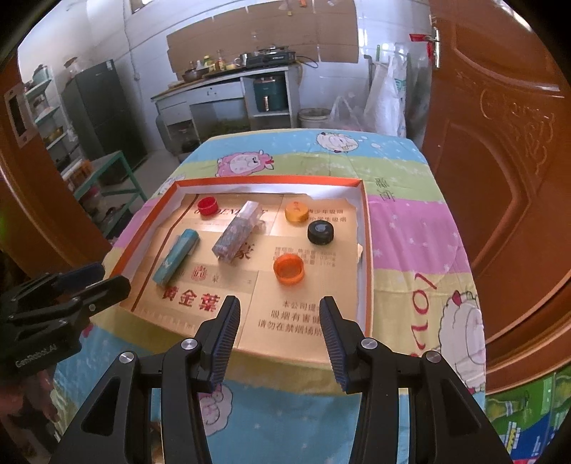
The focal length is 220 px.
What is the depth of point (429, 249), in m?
0.23
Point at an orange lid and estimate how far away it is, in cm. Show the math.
Position in the image: (288, 266)
Endpoints: (283, 254), (295, 283)
Size in pixels = √((295 − 283)² + (283 − 254)²) = 31 px
Real size ≈ 3.2 cm
Distance = focal length × real size / size in pixels = 220 × 3.2 / 31 = 22.7 cm
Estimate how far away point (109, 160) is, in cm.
106.3
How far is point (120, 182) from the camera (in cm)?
196.3
